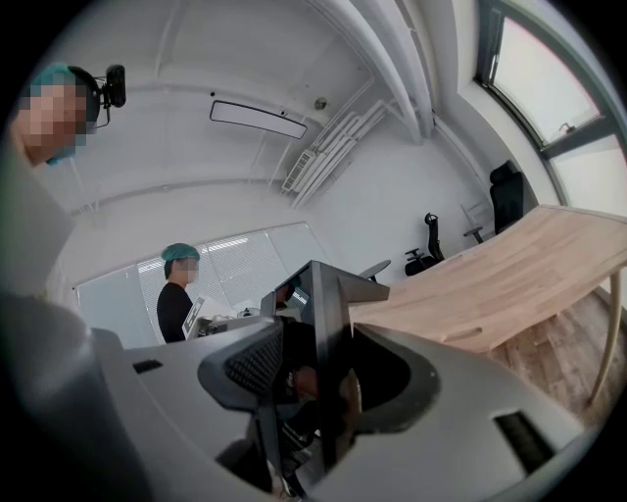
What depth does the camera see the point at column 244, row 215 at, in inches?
101.4 in
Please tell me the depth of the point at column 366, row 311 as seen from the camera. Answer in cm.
89.3 cm
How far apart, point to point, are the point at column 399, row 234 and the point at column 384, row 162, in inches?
51.2 in
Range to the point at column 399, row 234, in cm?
235.9 cm
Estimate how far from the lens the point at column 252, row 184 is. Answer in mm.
2926 mm
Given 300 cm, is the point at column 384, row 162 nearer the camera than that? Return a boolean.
true
